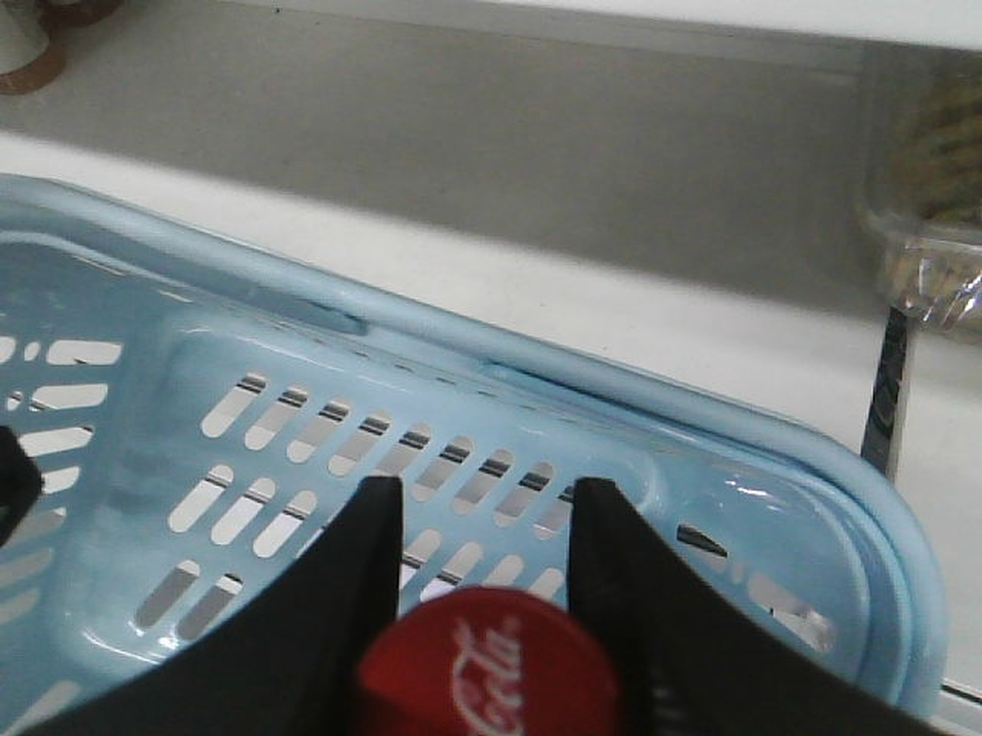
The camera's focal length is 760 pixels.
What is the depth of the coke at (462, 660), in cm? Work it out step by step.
True span ≈ 2.3 cm
Opposite edges: (361, 660), (608, 660)
Apparent span = 608 - 361 = 247 px
Depth = focal length × true span / apparent span = 760 × 2.3 / 247 = 7.1 cm
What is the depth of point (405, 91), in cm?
58.0
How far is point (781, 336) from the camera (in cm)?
39.7
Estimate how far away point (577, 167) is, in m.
0.498
